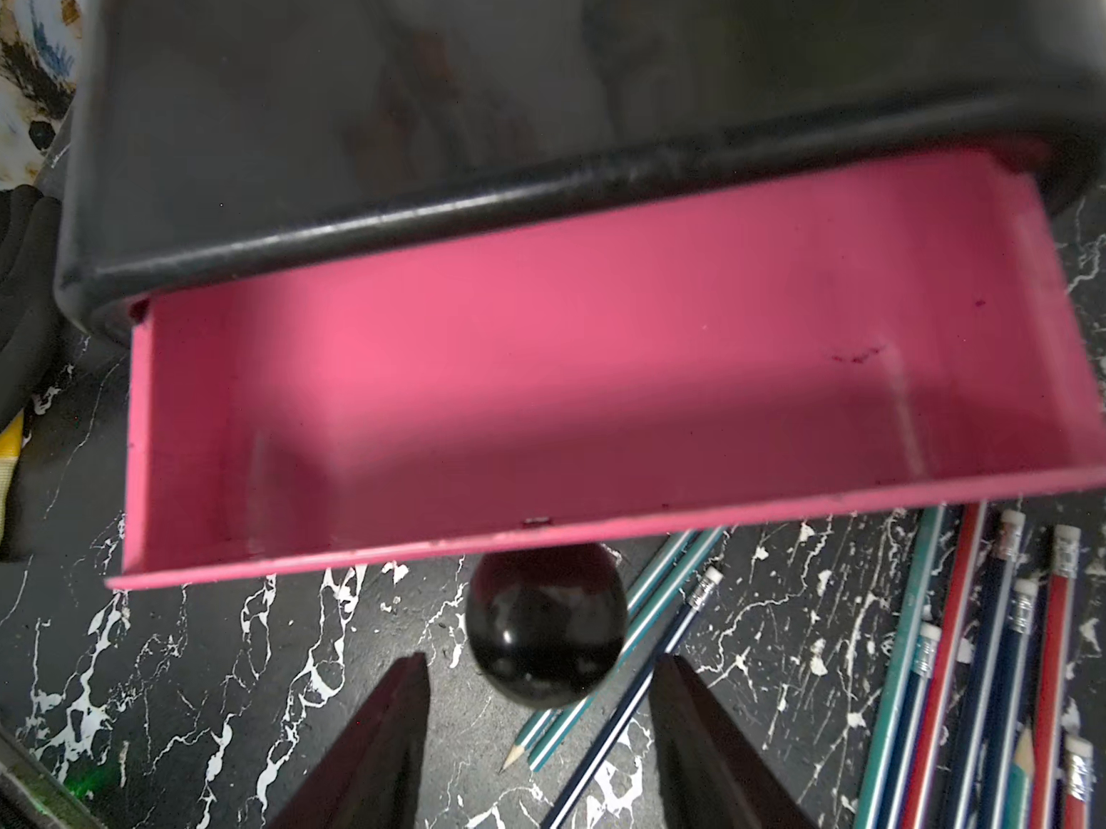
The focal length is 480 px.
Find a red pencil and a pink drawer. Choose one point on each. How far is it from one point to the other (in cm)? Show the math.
Red pencil: pixel (1067, 536), depth: about 19.3 cm
Pink drawer: pixel (796, 346), depth: about 10.5 cm
Difference across the image: about 16.8 cm
Depth difference = 19.3 - 10.5 = 8.8 cm
Straight-line distance = sqrt(difference across the image^2 + depth difference^2) = sqrt(16.8^2 + 8.8^2) = 19.0 cm
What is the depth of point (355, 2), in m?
0.08
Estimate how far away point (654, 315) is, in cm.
11.1
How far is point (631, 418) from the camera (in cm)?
11.1
